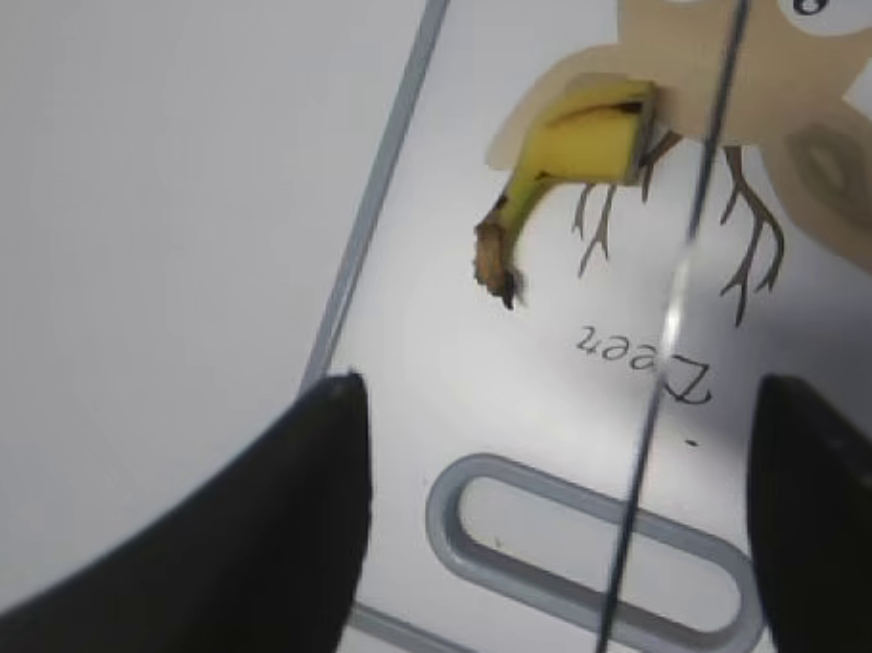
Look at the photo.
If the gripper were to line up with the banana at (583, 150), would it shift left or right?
I'm going with right.

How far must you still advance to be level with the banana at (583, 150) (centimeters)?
Estimated 18.3 centimeters.

